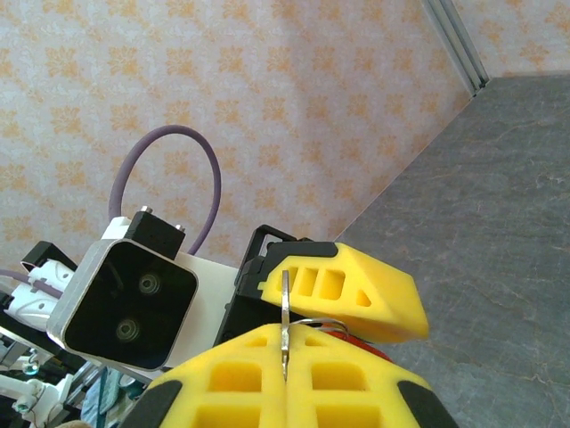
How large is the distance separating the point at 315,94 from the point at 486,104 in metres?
0.35

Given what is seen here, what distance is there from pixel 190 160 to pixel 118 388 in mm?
635

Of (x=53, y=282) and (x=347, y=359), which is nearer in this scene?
(x=347, y=359)

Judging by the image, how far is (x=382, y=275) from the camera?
0.11m

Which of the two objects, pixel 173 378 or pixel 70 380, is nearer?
pixel 173 378

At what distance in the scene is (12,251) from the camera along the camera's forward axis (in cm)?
64.3

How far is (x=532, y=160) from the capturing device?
0.55 meters

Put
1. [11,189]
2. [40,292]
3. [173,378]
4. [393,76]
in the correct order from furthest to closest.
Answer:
[393,76] → [11,189] → [40,292] → [173,378]

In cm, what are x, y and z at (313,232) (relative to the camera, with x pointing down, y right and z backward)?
(5.0, 5.8, -82.5)

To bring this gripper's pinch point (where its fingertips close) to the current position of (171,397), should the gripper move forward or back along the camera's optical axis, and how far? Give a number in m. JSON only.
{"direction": "back", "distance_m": 0.033}

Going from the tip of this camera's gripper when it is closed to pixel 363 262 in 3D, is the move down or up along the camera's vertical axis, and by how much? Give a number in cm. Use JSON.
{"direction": "up", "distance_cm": 1.8}

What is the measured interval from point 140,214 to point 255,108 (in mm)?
587

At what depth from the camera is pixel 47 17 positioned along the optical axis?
0.55 meters

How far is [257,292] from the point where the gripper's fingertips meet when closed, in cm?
5.6

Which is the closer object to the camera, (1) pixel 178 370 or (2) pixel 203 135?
(1) pixel 178 370

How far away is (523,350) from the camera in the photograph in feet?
1.27

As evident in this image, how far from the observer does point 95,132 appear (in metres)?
0.62

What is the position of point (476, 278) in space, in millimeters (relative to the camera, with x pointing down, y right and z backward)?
(94, 263, -482)

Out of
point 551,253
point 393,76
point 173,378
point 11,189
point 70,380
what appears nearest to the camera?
point 173,378

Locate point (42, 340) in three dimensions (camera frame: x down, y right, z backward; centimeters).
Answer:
(15.0, -28.6, -40.0)

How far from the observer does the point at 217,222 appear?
0.74 metres

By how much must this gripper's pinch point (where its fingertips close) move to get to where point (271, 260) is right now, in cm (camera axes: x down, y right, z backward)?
(-1.4, -0.8, -5.8)

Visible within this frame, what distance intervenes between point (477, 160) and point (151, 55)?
0.61 metres

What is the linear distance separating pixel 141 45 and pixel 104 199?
0.950 feet

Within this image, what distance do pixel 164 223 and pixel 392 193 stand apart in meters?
0.65

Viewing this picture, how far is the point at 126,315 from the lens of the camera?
5.38 inches

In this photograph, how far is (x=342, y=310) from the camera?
10.9cm
